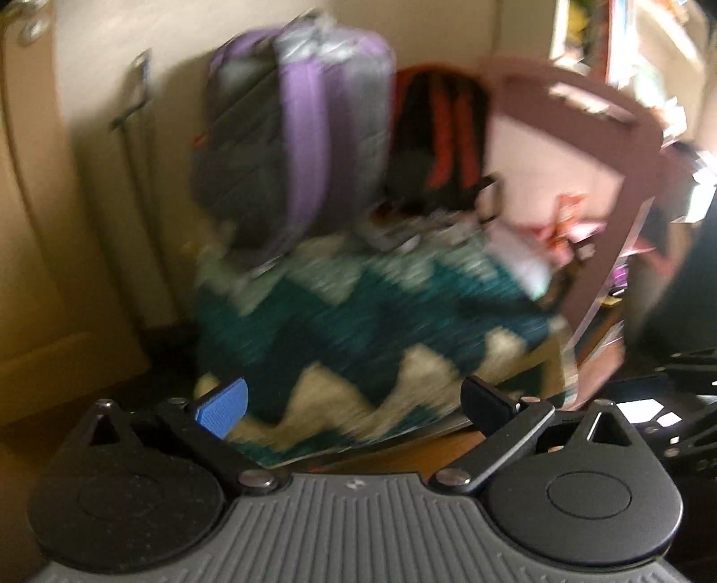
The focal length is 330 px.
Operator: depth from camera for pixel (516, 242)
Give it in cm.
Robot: 89.1 cm
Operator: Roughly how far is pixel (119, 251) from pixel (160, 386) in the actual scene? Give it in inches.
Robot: 14.8 in
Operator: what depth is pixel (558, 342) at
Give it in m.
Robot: 0.530 m
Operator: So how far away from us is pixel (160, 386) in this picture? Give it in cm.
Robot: 77.4 cm
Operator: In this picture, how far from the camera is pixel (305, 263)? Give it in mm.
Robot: 603 mm
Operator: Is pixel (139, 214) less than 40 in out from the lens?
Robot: yes
